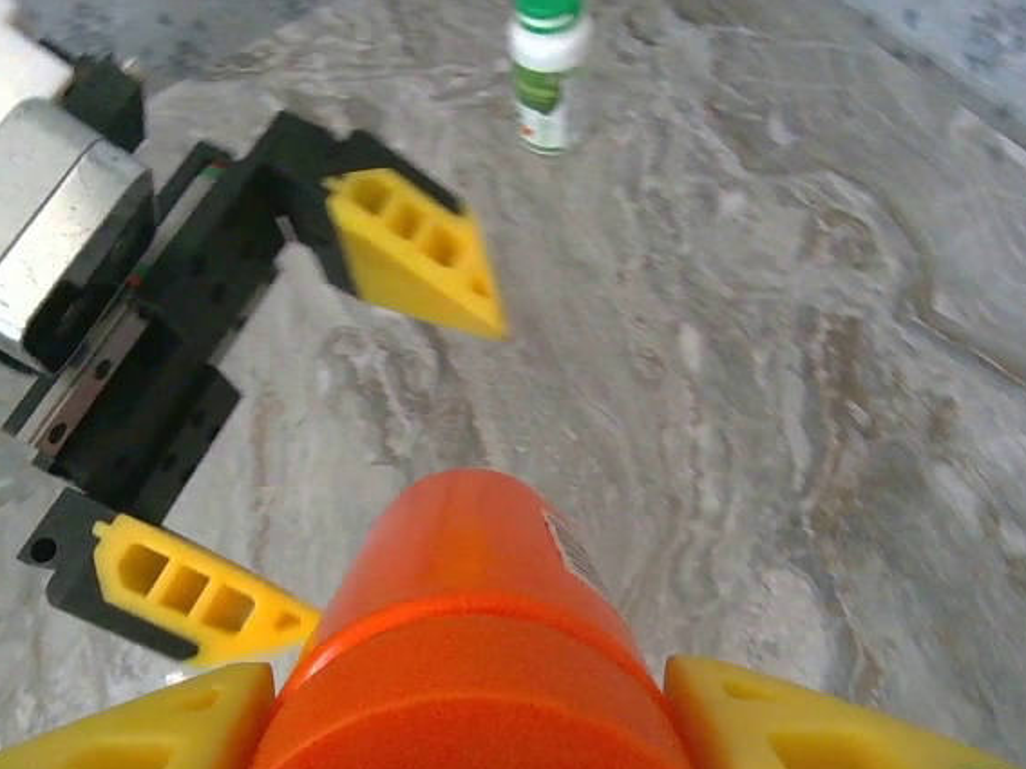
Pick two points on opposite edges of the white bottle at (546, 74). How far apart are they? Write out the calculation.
Actual span ≈ 4.4 cm
Edges: (513, 74), (583, 74)
Apparent span = 583 - 513 = 70 px
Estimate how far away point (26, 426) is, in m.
0.178
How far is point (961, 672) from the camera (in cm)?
33.1
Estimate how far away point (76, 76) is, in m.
0.129
